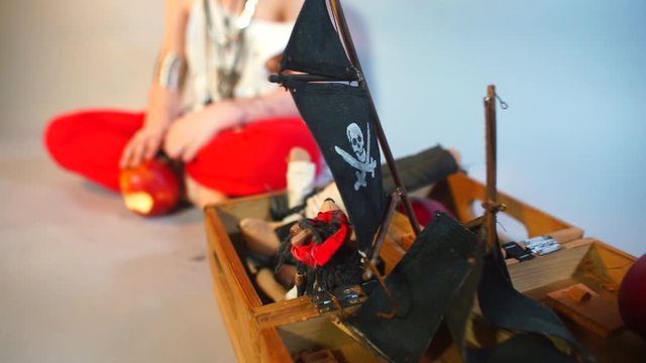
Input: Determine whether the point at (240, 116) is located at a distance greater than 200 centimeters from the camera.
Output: No.
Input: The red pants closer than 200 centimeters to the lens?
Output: Yes.
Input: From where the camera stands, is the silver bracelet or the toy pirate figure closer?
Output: The toy pirate figure.
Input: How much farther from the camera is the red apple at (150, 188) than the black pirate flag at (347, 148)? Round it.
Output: 42 centimeters.
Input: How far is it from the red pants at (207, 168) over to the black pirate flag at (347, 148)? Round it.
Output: 44 centimeters.
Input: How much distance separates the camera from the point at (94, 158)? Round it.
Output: 106 centimeters.
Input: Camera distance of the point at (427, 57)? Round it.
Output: 102 centimeters.
